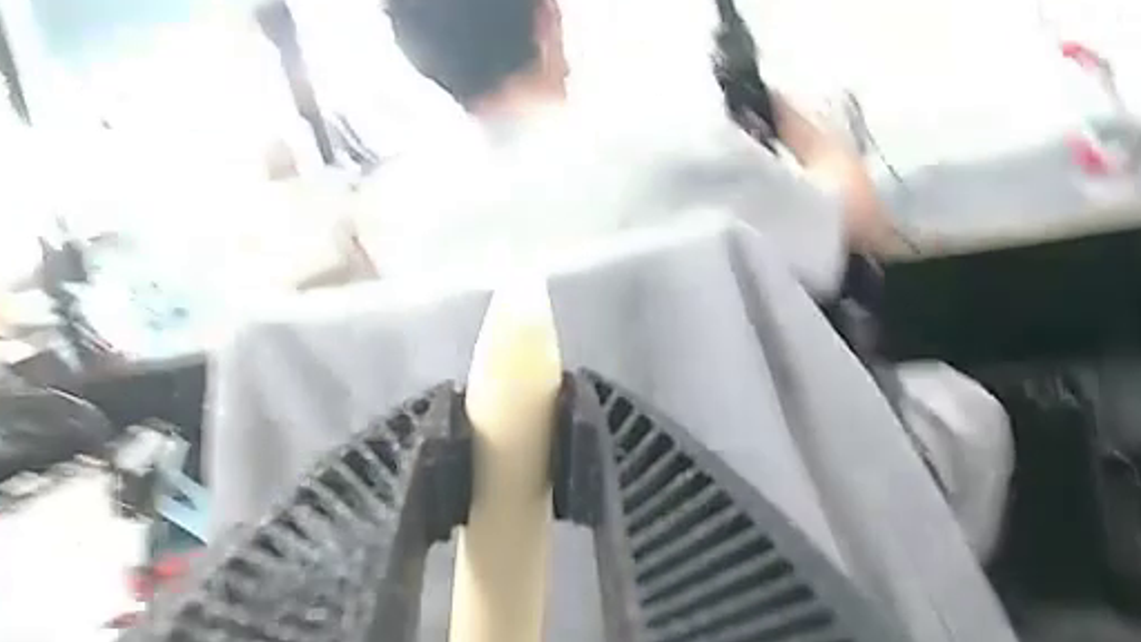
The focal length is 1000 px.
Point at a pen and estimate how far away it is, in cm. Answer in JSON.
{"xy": [502, 594], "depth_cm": 13.2}
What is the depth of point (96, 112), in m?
2.741
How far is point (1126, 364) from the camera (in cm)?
136.6
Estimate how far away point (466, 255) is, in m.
0.833
